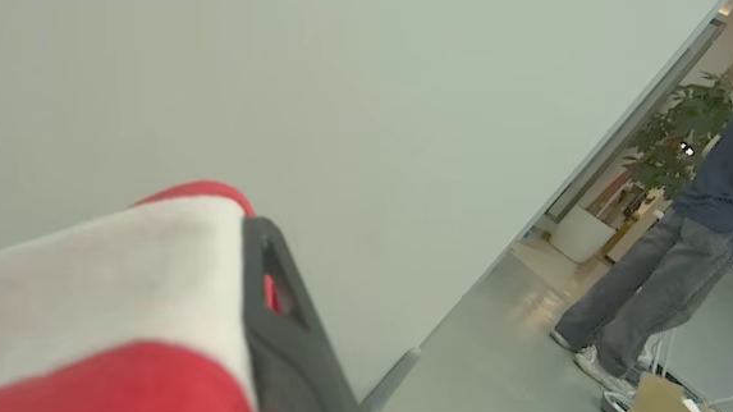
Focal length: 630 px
Depth of the spot at <152, 85> from the viewer? Use centimeters.
51.8 centimeters

How far off is the spot at <228, 14> from whoever took this picture? Use centimeters.
52.7 centimeters

What's the additional depth of the spot at <346, 271> compared with the spot at <267, 83>? Use centimeters.
26.8 centimeters

Does the camera see the spot at <454, 260> from a shorter distance than the spot at <279, 172>?
no

Give the depth of the spot at <621, 398> relative to the camera. Use centimeters.
255.6 centimeters

what is distance between the spot at <267, 83> and the spot at <454, 260>
Use centimeters.
52.9 centimeters

